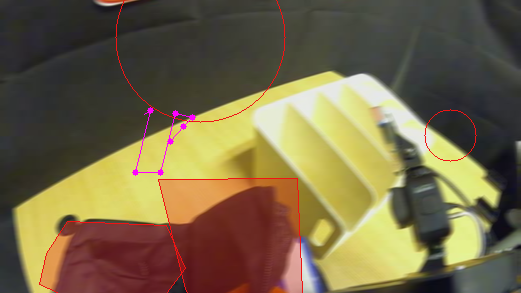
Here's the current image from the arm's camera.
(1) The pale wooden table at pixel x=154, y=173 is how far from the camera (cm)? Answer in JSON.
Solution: {"answer_cm": 55.0}
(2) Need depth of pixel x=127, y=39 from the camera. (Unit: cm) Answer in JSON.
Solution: {"answer_cm": 38.7}
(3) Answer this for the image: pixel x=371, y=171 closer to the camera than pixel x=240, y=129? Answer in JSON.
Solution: {"answer": true}
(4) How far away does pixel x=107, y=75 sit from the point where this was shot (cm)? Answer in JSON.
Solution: {"answer_cm": 41.7}
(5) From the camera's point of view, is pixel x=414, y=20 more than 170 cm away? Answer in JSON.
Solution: {"answer": false}
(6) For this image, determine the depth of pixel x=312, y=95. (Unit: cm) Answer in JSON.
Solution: {"answer_cm": 49.8}
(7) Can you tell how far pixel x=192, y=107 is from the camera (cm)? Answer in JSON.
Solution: {"answer_cm": 66.4}
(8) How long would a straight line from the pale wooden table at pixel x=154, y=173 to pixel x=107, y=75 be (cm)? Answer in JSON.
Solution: {"answer_cm": 27.1}
